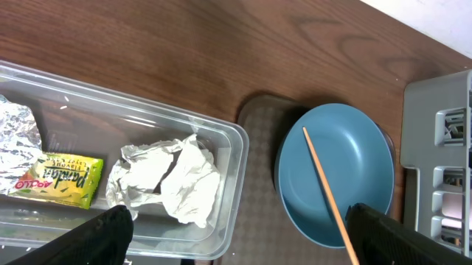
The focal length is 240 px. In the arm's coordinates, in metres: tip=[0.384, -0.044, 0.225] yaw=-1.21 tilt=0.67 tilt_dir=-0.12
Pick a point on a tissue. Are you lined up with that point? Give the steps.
Tissue: at (178, 180)
Going straight down, the gripper lands at: (177, 181)
Error right in the image ~ 0.000 m
Error up in the image ~ 0.001 m
Image right, in the arm's axes = (cos(yaw), sin(yaw)) = (cos(-1.21), sin(-1.21)) = (0.353, -0.936)
Image up, in the arm's axes = (-sin(yaw), cos(yaw)) = (0.936, 0.353)
Move = error right * image right + error up * image up = 0.000 * (0.353, -0.936) + 0.001 * (0.936, 0.353) = (0.001, 0.000) m
New position = tip + move = (0.384, -0.044) + (0.001, 0.000) = (0.385, -0.044) m
Length of the move = sqrt(0.001**2 + 0.000**2) = 0.001 m
Lined up (within 0.02 m)? 0.001 < 0.02, so yes
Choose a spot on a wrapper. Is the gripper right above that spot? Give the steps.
Wrapper: at (55, 177)
Going straight down, the gripper lands at: (177, 181)
Error right in the image ~ -0.129 m
Error up in the image ~ 0.004 m
Image right, in the arm's axes = (cos(yaw), sin(yaw)) = (cos(-1.21), sin(-1.21)) = (0.353, -0.936)
Image up, in the arm's axes = (-sin(yaw), cos(yaw)) = (0.936, 0.353)
Move = error right * image right + error up * image up = -0.129 * (0.353, -0.936) + 0.004 * (0.936, 0.353) = (-0.042, 0.122) m
New position = tip + move = (0.384, -0.044) + (-0.042, 0.122) = (0.342, 0.078) m
Length of the move = sqrt((-0.042)**2 + 0.122**2) = 0.129 m
Lined up (within 0.02 m)? 0.129 >= 0.02, so no
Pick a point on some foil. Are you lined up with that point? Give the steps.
Foil: at (16, 128)
Going straight down, the gripper lands at: (177, 181)
Error right in the image ~ -0.166 m
Error up in the image ~ 0.055 m
Image right, in the arm's axes = (cos(yaw), sin(yaw)) = (cos(-1.21), sin(-1.21)) = (0.353, -0.936)
Image up, in the arm's axes = (-sin(yaw), cos(yaw)) = (0.936, 0.353)
Move = error right * image right + error up * image up = -0.166 * (0.353, -0.936) + 0.055 * (0.936, 0.353) = (-0.007, 0.175) m
New position = tip + move = (0.384, -0.044) + (-0.007, 0.175) = (0.377, 0.131) m
Length of the move = sqrt((-0.007)**2 + 0.175**2) = 0.175 m
Lined up (within 0.02 m)? 0.175 >= 0.02, so no
